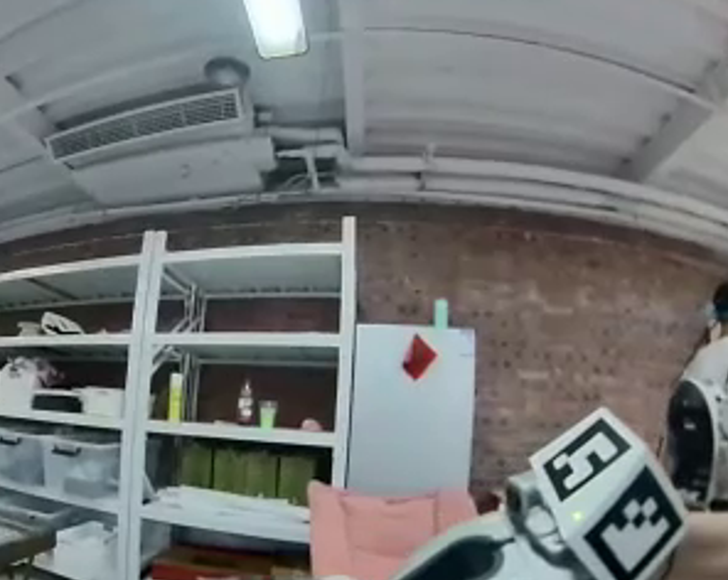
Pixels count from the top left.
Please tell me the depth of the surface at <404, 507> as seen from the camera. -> Its depth is about 1248 mm.
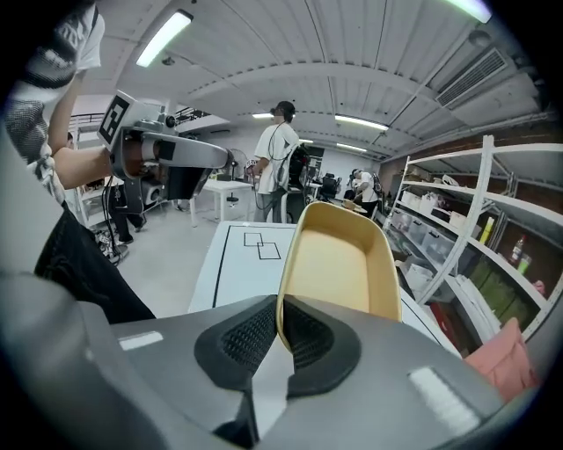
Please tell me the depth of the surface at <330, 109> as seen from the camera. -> Its depth is about 2682 mm.
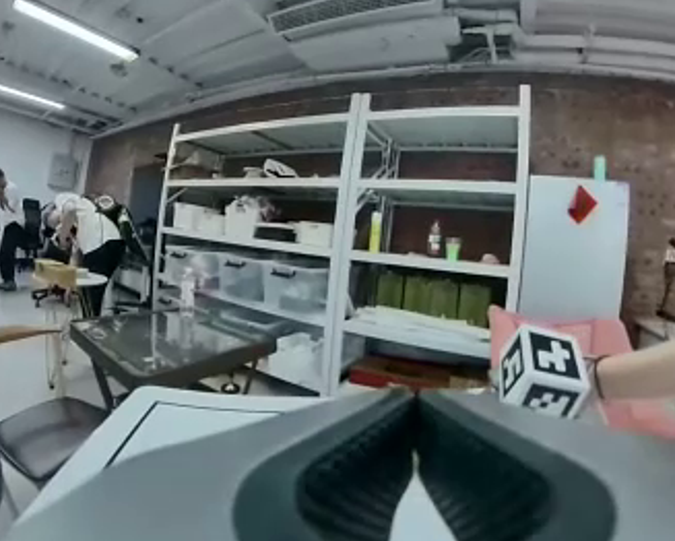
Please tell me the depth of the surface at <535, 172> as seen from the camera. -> Its depth is about 1834 mm.
